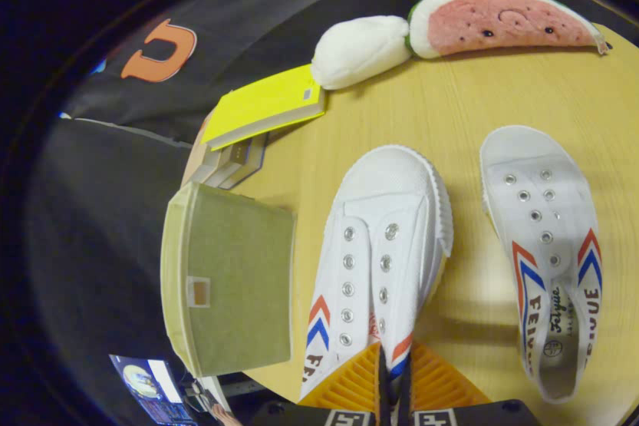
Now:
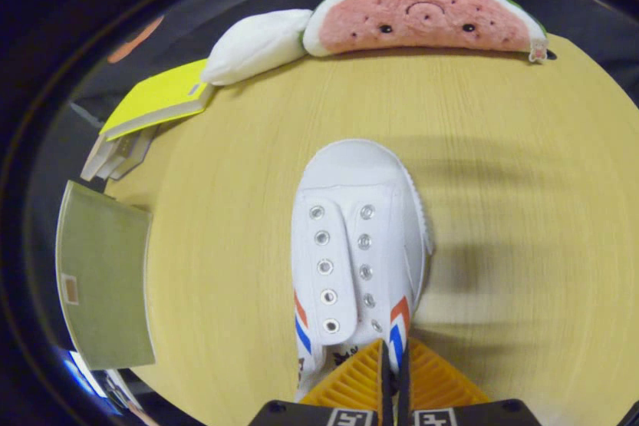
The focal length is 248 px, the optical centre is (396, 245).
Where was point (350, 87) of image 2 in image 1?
[475, 85]
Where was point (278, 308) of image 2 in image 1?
[469, 276]
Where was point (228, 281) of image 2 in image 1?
hidden
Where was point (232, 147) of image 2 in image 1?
[377, 142]
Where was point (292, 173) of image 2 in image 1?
[459, 159]
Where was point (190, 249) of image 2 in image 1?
hidden
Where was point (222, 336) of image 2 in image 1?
hidden
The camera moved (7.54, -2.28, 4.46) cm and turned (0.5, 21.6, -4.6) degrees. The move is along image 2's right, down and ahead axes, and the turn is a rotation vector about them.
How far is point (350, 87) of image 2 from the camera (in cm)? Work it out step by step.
Same point in image 1: (475, 85)
Lens distortion: too large to triangulate
Depth ≈ 22.1 cm
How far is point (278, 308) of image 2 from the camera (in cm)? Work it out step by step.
Same point in image 1: (469, 276)
Lens distortion: too large to triangulate
Depth ≈ 17.8 cm
